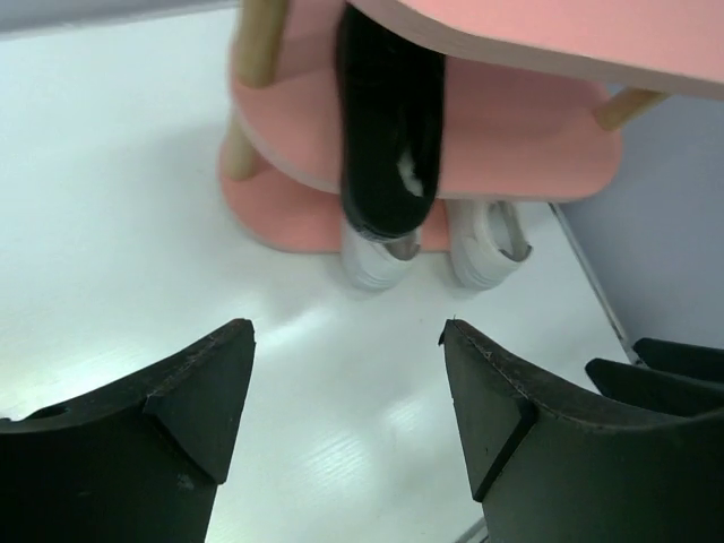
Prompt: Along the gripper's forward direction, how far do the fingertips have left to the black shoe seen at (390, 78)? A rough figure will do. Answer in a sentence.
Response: Looking down the gripper's axis, the fingertips are behind the black shoe seen at (390, 78) by 217 mm.

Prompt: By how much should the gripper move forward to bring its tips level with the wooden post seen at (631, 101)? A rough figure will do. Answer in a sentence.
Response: Counting only the direction the gripper points, the wooden post seen at (631, 101) is ahead of the jaw tips by 302 mm.

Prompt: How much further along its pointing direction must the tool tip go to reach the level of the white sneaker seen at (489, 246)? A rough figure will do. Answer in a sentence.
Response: The fingertips would draw even with the white sneaker seen at (489, 246) after a forward move of 246 mm.

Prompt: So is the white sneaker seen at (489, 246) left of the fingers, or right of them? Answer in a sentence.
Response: In the photo, the white sneaker seen at (489, 246) is found to the right of the gripper.

